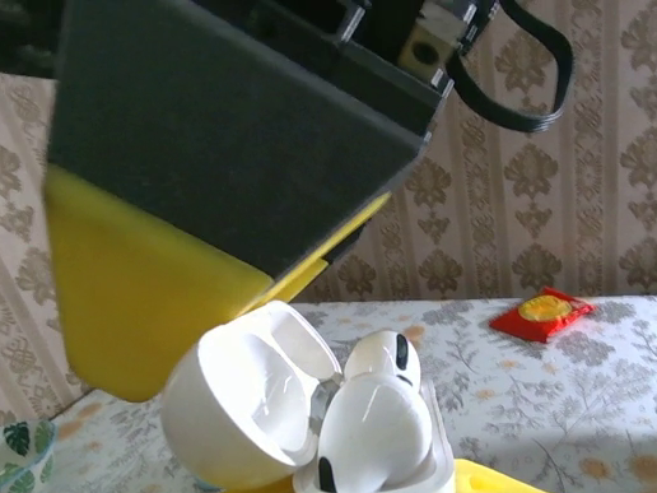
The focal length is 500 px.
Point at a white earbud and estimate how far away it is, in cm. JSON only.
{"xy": [376, 429], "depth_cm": 6.3}
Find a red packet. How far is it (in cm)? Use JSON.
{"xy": [540, 317], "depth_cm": 57.7}
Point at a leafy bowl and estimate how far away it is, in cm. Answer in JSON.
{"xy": [8, 461], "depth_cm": 49.2}
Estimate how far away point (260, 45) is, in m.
0.074
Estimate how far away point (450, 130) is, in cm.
66.1
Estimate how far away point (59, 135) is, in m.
0.067
